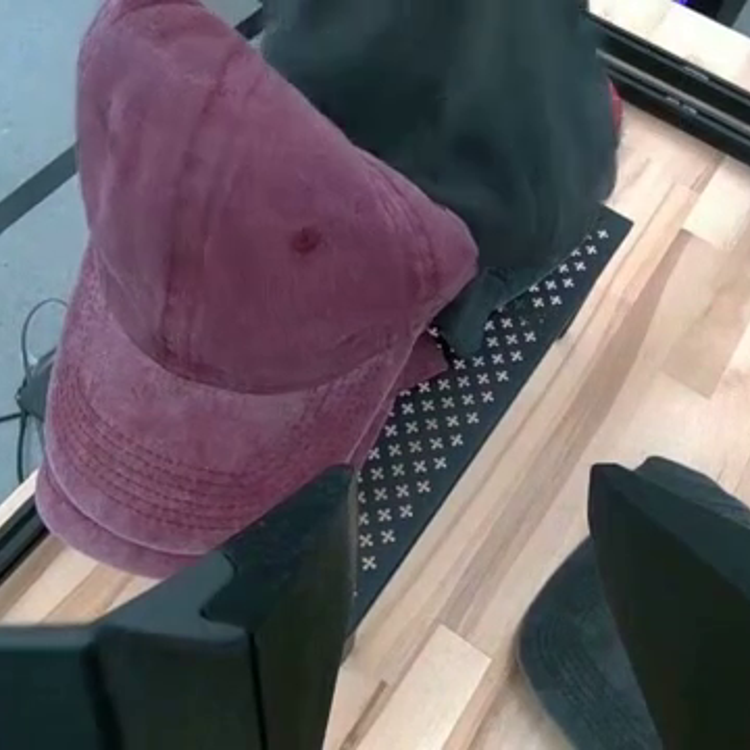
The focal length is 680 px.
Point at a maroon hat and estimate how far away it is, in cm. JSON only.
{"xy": [276, 267], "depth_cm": 20.6}
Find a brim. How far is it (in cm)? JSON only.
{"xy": [178, 455], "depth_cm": 26.1}
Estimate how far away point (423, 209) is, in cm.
22.3
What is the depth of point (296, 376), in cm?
24.4
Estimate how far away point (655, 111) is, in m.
0.69
